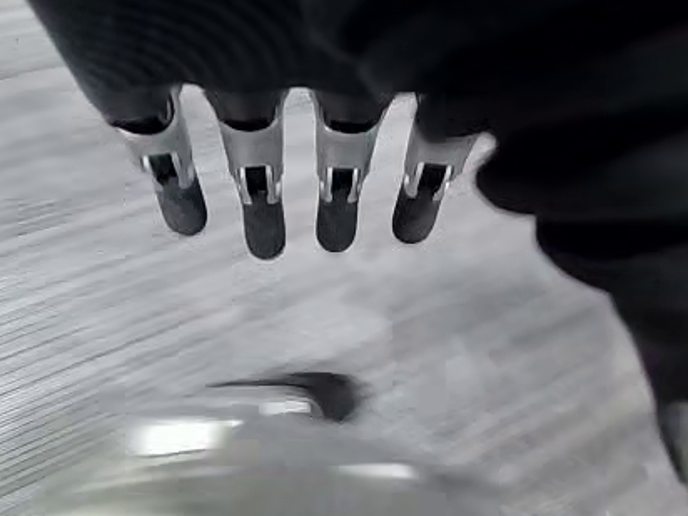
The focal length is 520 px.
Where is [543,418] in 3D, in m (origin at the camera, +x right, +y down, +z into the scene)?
(0.225, 0.184, 0.603)

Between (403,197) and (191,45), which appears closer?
(191,45)

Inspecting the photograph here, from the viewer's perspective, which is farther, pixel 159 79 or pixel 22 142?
pixel 22 142

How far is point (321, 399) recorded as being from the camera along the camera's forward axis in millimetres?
521

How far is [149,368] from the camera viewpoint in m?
0.48

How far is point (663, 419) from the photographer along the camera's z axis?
0.309ft

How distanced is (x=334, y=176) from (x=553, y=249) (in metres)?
0.10

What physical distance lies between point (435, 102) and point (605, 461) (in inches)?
26.21

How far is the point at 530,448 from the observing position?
1.925 feet

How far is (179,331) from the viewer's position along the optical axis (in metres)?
0.50

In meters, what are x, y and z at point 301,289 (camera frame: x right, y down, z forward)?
(-0.045, 0.034, 0.546)

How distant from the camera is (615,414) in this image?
2.093ft

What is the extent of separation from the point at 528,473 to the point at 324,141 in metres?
0.54

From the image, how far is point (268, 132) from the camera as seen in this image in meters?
0.14

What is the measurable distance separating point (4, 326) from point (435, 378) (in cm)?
43.2

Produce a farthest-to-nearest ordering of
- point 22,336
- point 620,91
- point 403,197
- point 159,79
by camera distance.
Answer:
point 22,336 → point 403,197 → point 159,79 → point 620,91

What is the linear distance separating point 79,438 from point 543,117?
0.50m

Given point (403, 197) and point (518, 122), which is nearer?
point (518, 122)

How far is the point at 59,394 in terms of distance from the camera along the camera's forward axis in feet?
1.48

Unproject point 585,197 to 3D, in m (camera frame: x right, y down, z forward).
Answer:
(0.030, -0.007, 0.069)

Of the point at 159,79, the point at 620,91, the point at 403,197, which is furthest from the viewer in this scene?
the point at 403,197

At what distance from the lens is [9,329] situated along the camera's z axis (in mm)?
451

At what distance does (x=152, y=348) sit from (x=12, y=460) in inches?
6.04
